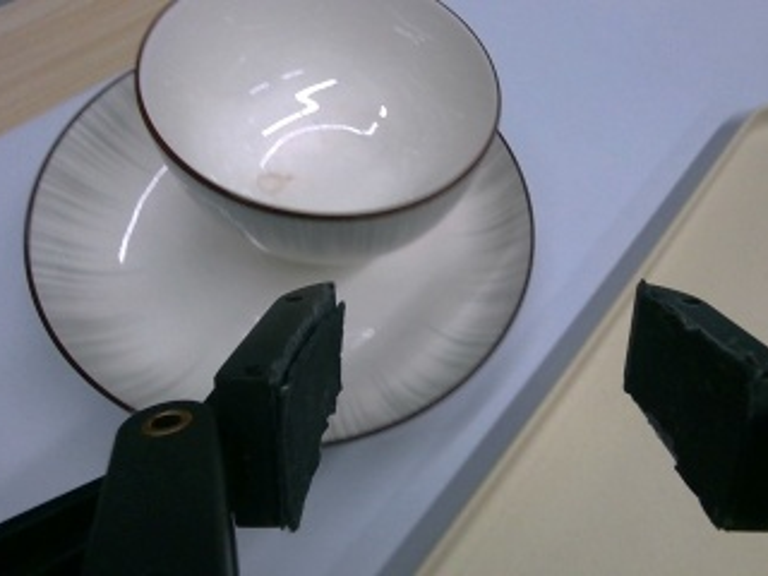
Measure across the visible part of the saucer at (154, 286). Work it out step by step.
Actual size ~ 17.1 cm
Edges: (28, 225), (518, 307)
Size in pixels = sqrt((518 - 28)**2 + (307 - 225)**2) = 497 px
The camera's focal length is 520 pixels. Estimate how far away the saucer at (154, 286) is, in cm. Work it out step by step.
Distance from the camera = focal length * actual size / size in pixels = 520 * 17.1 / 497 = 17.9 cm
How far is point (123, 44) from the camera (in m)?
0.28
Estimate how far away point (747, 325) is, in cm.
24.2
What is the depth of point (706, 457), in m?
0.08
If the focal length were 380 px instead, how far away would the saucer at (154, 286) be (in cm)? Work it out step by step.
Distance from the camera = focal length * actual size / size in pixels = 380 * 17.1 / 497 = 13.1 cm
